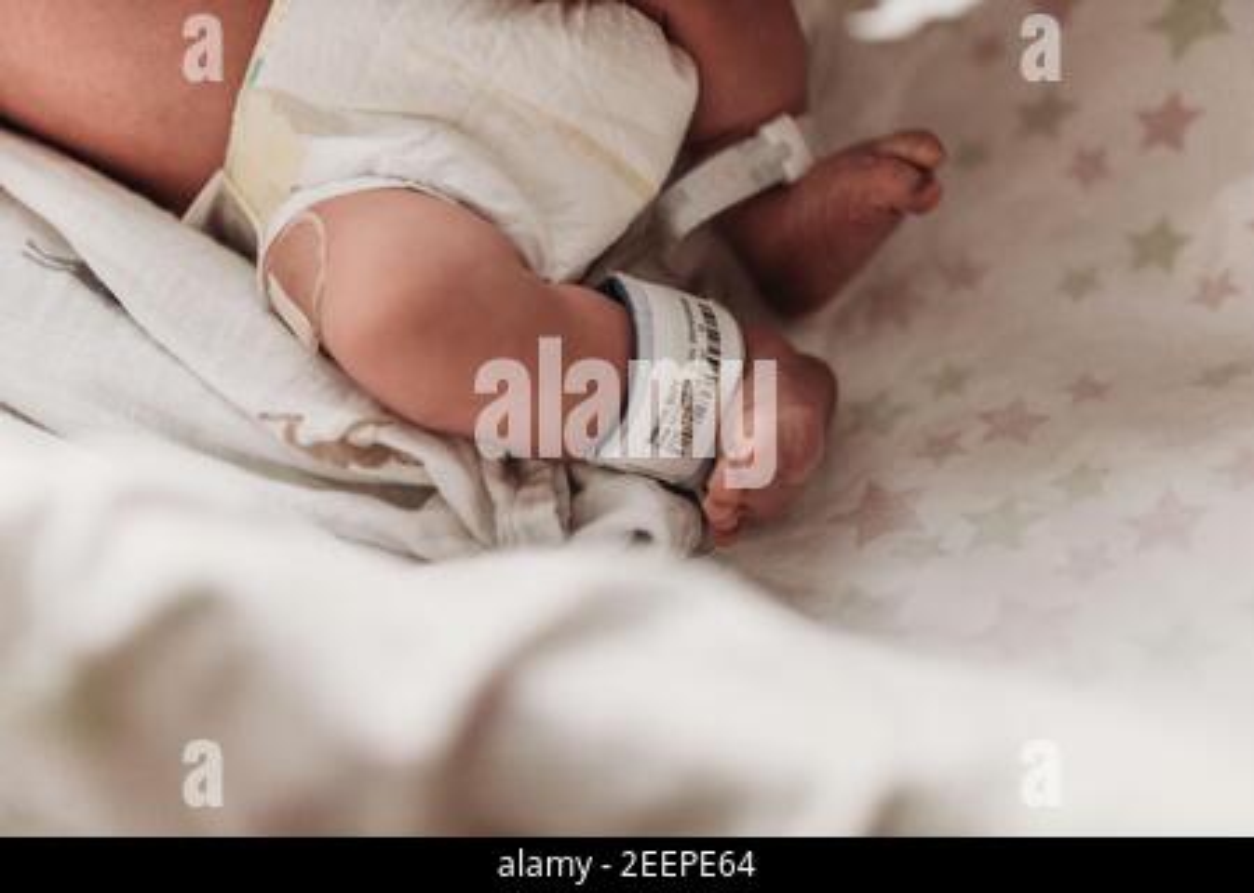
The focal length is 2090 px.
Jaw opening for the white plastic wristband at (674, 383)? ~2.8 centimeters
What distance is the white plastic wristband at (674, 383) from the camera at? ~54.0 centimeters
